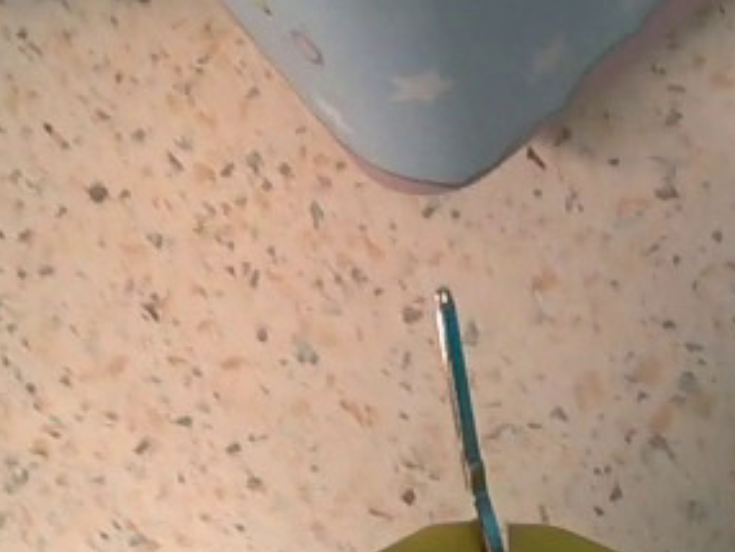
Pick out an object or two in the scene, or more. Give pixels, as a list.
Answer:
- key (466, 417)

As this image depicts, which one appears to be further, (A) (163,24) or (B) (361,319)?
(A) (163,24)

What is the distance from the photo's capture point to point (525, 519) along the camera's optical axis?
146mm

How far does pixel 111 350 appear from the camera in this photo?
17.6cm

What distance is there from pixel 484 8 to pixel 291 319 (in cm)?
8.2

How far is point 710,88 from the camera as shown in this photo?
5.70 inches

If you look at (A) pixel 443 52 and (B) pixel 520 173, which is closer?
(A) pixel 443 52

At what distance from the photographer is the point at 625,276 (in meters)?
0.146

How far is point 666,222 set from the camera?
0.144m

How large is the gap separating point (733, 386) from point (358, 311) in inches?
2.29

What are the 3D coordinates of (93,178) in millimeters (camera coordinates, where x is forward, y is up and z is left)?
(183, 17, 48)

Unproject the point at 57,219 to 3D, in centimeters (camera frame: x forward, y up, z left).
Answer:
(18.4, 1.0, 5.4)

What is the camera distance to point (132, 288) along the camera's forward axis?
0.578ft

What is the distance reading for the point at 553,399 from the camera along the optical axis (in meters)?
0.147

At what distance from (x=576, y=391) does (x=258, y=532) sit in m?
0.054

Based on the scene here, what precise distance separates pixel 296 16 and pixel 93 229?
0.099 m

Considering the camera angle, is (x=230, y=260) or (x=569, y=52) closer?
(x=569, y=52)

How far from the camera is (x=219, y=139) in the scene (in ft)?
0.572
